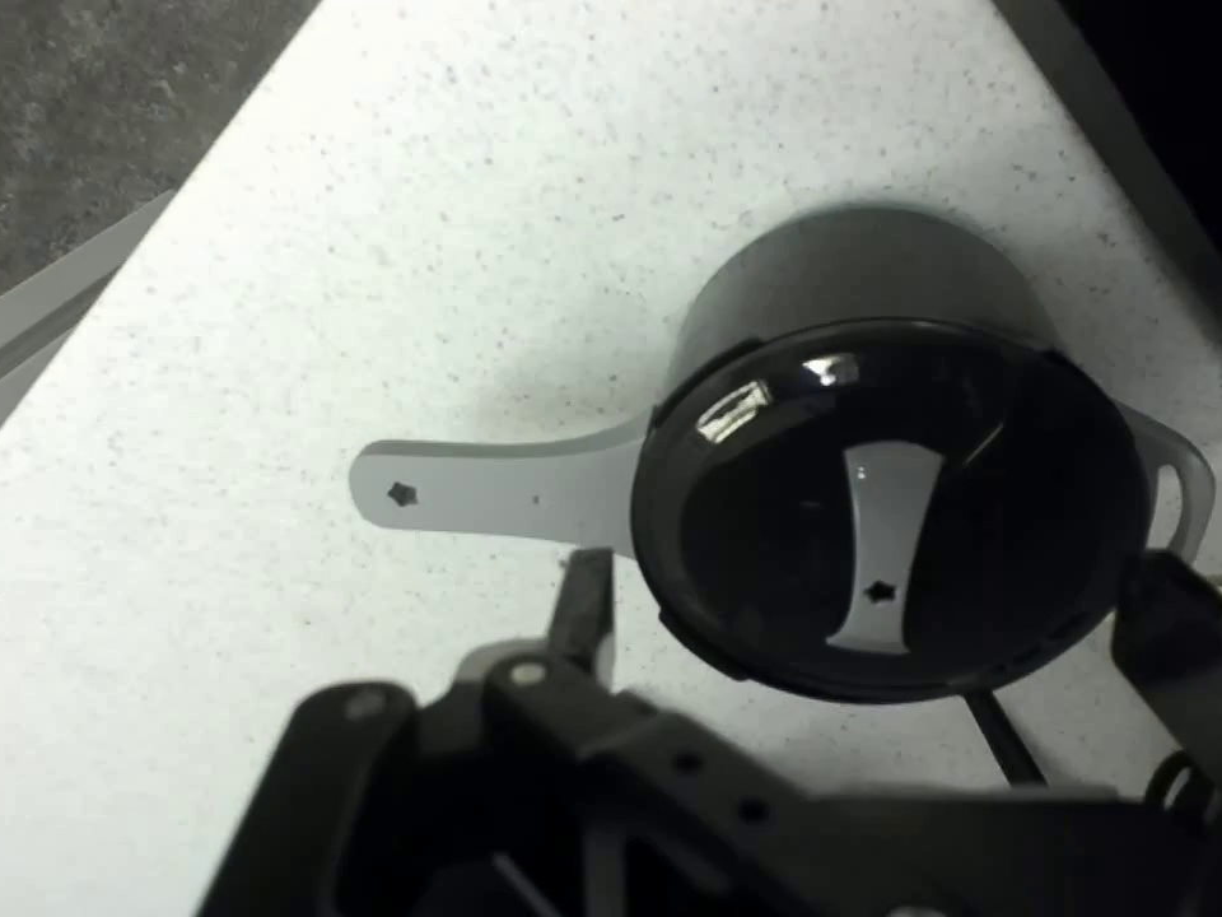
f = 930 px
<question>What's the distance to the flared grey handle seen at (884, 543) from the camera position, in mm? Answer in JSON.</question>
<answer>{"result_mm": 198}</answer>
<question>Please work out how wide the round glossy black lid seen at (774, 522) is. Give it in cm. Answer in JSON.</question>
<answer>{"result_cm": 11.1}</answer>
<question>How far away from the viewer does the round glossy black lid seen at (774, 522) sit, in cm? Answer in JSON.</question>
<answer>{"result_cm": 20.1}</answer>
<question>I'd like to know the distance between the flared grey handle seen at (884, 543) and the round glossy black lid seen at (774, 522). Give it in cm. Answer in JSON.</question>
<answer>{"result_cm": 2.3}</answer>
